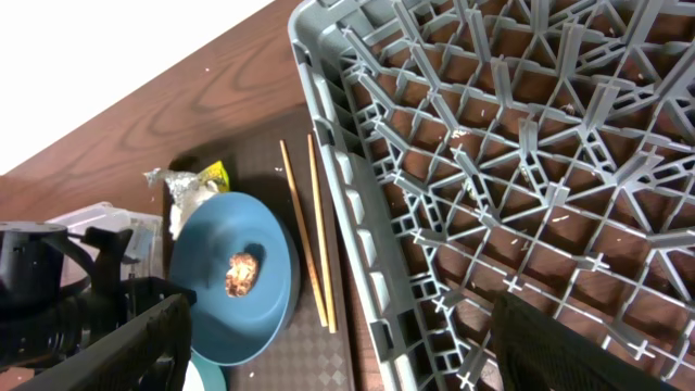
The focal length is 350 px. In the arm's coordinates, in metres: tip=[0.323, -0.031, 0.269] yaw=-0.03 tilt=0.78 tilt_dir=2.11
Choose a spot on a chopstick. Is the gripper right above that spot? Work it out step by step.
Chopstick: at (327, 278)
Spot straight below the gripper: (480, 283)
Offset right in the picture ≈ -0.164 m
Offset up in the picture ≈ 0.001 m
Picture right, in the arm's axes = (cos(yaw), sin(yaw)) = (cos(-0.03), sin(-0.03)) = (1.000, -0.030)
Picture up, in the arm's axes = (-sin(yaw), cos(yaw)) = (0.030, 1.000)
Move = offset right · picture right + offset up · picture up = -0.164 · (1.000, -0.030) + 0.001 · (0.030, 1.000) = (-0.164, 0.006) m
New position = tip + move = (0.323, -0.031) + (-0.164, 0.006) = (0.159, -0.025) m
Length of the move = √((-0.164)² + 0.006²) = 0.164 m
Lined up (within 0.02 m)? 0.164 ≥ 0.02, so no
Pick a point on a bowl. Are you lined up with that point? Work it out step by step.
Bowl: at (232, 226)
Spot straight below the gripper: (480, 283)
Offset right in the picture ≈ -0.307 m
Offset up in the picture ≈ 0.066 m
Picture right, in the arm's axes = (cos(yaw), sin(yaw)) = (cos(-0.03), sin(-0.03)) = (1.000, -0.030)
Picture up, in the arm's axes = (-sin(yaw), cos(yaw)) = (0.030, 1.000)
Move = offset right · picture right + offset up · picture up = -0.307 · (1.000, -0.030) + 0.066 · (0.030, 1.000) = (-0.305, 0.075) m
New position = tip + move = (0.323, -0.031) + (-0.305, 0.075) = (0.018, 0.044) m
Length of the move = √((-0.305)² + 0.075²) = 0.314 m
Lined up (within 0.02 m)? 0.314 ≥ 0.02, so no
